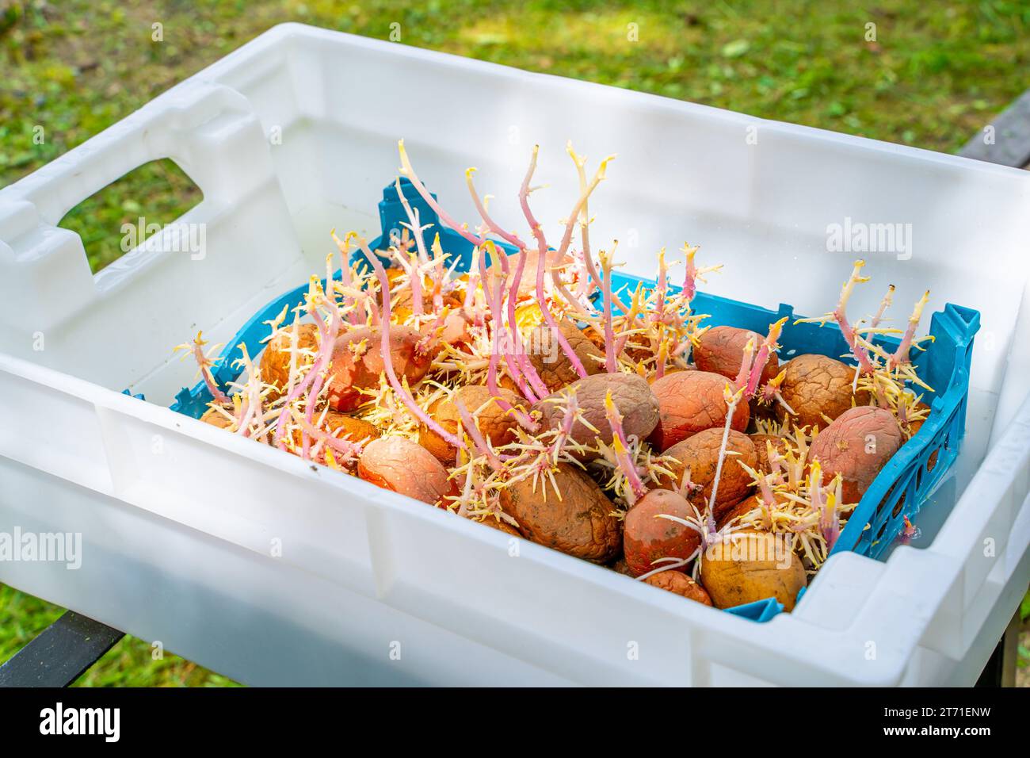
Please tell me whether pixel (542, 647) or pixel (894, 187) is farther from the camera.
[a] pixel (542, 647)
[b] pixel (894, 187)
-> b
Tell me the distance between the camera and the wrinkled potato located at (566, 514).
[a] 69.5 cm
[b] 232.3 cm
[c] 127.0 cm
-> a
What distance separates the wrinkled potato located at (566, 514) from pixel (894, 187)?
[a] 23.9 cm
[b] 12.7 cm
-> a
